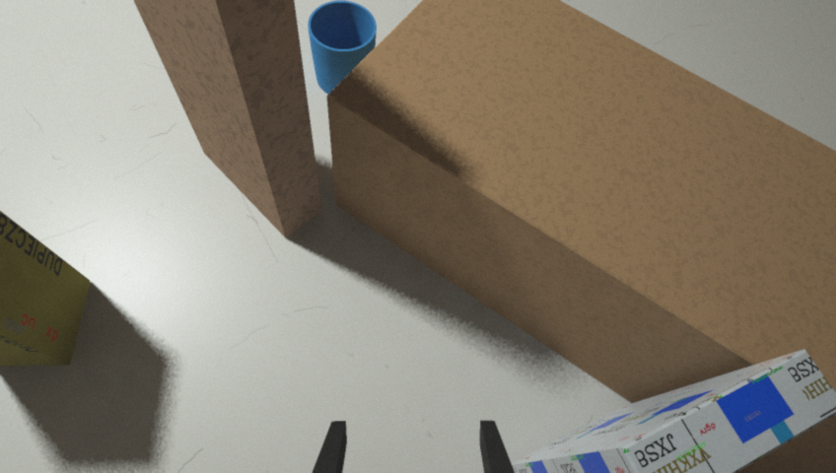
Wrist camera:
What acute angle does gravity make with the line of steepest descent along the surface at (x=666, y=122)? 90 deg
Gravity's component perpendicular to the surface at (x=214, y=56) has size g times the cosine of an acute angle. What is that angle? 90 deg
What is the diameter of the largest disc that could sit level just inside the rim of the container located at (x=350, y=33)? 0.036 meters
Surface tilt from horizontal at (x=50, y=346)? 90 deg
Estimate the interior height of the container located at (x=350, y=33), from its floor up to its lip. 0.038 meters
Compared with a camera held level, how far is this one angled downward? 65 deg
